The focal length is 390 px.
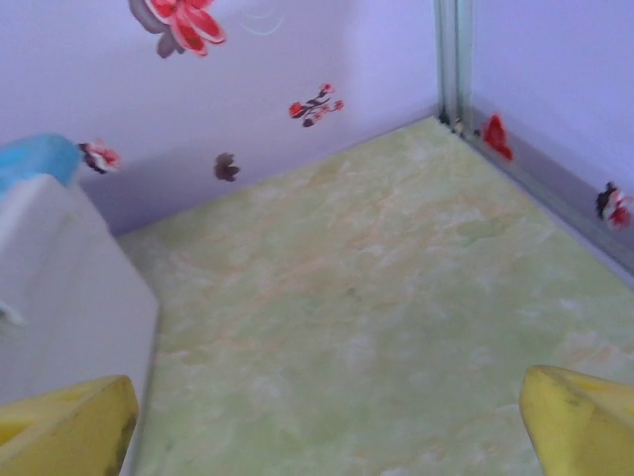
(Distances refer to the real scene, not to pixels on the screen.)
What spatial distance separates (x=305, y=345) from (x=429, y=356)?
0.321 feet

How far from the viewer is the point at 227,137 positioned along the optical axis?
1.573 feet

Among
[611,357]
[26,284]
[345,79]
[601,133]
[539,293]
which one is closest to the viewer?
[26,284]

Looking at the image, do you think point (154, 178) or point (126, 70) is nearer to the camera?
point (126, 70)

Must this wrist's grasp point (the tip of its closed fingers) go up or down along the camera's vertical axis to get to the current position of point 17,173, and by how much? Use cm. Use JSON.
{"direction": "up", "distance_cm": 7.9}

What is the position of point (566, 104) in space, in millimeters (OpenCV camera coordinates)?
(233, -127, 361)

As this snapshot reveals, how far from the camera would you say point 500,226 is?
1.149 ft

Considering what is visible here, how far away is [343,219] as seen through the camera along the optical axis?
1.349ft

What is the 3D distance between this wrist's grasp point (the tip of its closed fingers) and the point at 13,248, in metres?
0.20

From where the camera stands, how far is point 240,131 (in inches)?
18.85

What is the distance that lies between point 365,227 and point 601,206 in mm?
225

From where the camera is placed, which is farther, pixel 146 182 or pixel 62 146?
pixel 146 182

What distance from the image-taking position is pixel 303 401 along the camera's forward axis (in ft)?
0.93

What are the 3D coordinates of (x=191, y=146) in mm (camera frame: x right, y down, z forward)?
(-157, -114, 473)

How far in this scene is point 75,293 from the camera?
0.834 ft

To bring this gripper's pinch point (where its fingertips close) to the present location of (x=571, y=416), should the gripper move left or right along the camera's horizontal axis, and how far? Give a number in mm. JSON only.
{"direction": "right", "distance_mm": 48}

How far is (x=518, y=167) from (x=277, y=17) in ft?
1.06

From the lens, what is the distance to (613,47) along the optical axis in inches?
11.64

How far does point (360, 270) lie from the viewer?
0.36 metres

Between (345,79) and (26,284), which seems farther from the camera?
(345,79)

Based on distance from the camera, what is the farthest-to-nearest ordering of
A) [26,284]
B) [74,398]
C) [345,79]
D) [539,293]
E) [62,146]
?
[345,79] > [539,293] > [62,146] > [26,284] > [74,398]

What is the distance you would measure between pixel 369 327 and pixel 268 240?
0.16 metres

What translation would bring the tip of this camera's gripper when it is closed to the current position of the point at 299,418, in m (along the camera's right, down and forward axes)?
(-0.016, 0.092, 0.182)

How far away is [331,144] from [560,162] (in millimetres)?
271

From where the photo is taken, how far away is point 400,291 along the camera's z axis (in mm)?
329

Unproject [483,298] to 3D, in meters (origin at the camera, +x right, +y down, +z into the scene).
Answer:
(0.130, 0.048, 0.304)

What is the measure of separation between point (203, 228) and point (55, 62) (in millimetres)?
222
